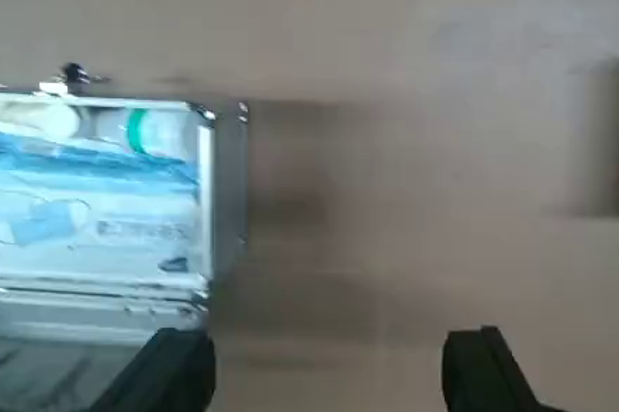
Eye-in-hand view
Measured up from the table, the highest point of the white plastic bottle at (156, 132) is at 10.3 cm.
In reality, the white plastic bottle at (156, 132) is 3.4 cm wide.
